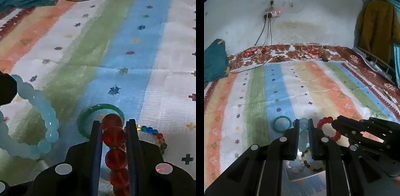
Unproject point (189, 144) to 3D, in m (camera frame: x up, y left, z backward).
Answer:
(-0.068, -0.126, -0.282)

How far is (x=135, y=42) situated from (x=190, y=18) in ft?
0.603

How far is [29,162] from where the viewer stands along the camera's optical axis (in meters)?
0.314

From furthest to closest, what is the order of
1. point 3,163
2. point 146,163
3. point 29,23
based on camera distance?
point 29,23 > point 3,163 > point 146,163

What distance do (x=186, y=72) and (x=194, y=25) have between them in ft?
0.628

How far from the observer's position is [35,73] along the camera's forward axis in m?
0.476

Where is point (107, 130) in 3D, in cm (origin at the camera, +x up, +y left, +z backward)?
(-1.8, -0.6, -12.4)

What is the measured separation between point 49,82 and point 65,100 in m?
0.070

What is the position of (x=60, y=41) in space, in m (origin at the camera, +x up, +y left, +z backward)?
(0.146, 0.101, -0.553)

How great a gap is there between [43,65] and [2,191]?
446 mm

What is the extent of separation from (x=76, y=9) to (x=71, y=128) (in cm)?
47.7

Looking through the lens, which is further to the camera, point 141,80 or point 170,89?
point 141,80

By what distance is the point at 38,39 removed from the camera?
1.936 feet

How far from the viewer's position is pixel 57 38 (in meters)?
0.574

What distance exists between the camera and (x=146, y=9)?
592mm

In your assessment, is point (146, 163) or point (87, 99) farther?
point (87, 99)

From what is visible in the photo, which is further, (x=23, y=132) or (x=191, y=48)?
(x=191, y=48)

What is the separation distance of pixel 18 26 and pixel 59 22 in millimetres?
170

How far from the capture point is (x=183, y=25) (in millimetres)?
494

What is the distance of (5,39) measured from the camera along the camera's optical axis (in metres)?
0.650

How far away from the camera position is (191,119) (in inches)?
12.16

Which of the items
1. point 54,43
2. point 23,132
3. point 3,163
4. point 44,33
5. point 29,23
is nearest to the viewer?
point 3,163

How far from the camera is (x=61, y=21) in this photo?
64.3 centimetres
